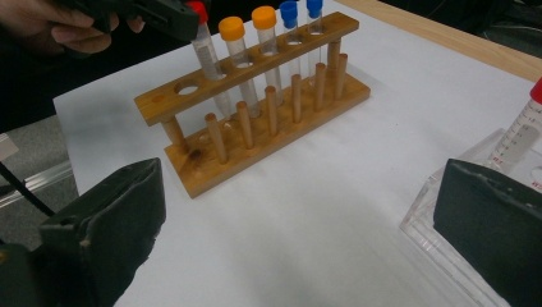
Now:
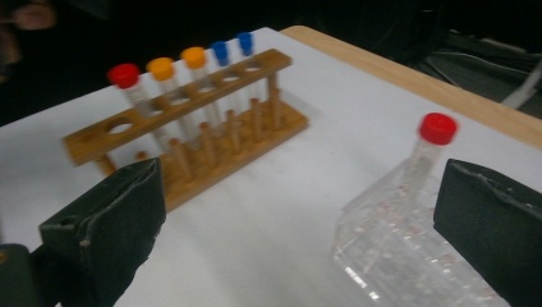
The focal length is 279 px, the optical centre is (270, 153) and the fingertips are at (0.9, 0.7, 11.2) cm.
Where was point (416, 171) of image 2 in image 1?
[517, 142]
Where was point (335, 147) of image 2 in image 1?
[399, 119]
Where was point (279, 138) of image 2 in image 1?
[339, 108]
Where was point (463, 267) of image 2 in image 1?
out of view
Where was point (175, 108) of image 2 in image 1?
[239, 71]
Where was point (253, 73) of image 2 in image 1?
[318, 37]
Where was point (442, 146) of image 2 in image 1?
out of view
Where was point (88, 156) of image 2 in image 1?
[159, 117]
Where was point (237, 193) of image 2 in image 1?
[297, 162]
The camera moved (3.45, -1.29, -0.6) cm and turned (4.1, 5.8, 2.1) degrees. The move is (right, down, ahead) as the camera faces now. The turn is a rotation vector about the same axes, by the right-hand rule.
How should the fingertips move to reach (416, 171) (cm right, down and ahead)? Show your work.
Same point in image 1: (517, 142)
Lens distortion: small
Without the rotation = (517, 142) rotated by (-4.1, -5.8, -2.1) degrees = (470, 154)
Disparity in x = 470 − 416 = 54 px
Pixels from centre = 470 − 270 = 200 px
Depth = (focal length × move right − pixels from centre × move ahead) / disparity = (279 × 3.45 − 200 × (-0.6)) / 54 = (962.55 − (-120)) / 54 = 1082.55 / 54 = 20.0 cm
Right of the camera ≈ 10.6 cm
Down from the camera ≈ 1.4 cm
From the fingertips = (right, down, depth) − fingertips = (10.6, 1.4, 20.0) − (0.9, 0.7, 11.2) = (9.7, 0.7, 8.8) cm
If I closed now, would that point be between the fingertips? no
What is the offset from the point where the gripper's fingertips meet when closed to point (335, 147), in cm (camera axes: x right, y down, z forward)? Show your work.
Same point in image 1: (399, 119)
Lens distortion: small
Without the rotation = (399, 119) rotated by (-4.1, -5.8, -2.1) degrees = (365, 136)
Disparity in x = 365 − 335 = 30 px
Pixels from centre = 365 − 270 = 95 px
Depth = (focal length × move right − pixels from centre × move ahead) / disparity = (279 × 3.45 − 95 × (-0.6)) / 30 = (962.55 − (-57)) / 30 = 1019.55 / 30 = 34.0 cm
Right of the camera = (x − centre x) × depth / focal length = (335 − 270) × 34.0 / 279 = 7.9 cm
Down from the camera = (y − centre y) × depth / focal length = (147 − 153) × 34.0 / 279 = -0.7 cm
From the fingertips = (right, down, depth) − fingertips = (7.9, -0.7, 34.0) − (0.9, 0.7, 11.2) = (7.0, -1.4, 22.8) cm
If I closed now, would that point be between the fingertips? no
